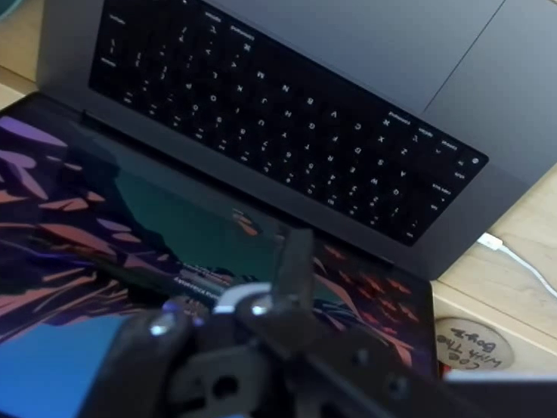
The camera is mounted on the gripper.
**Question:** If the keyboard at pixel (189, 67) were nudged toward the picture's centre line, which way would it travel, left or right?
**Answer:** right

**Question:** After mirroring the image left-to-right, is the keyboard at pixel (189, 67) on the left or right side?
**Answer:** right

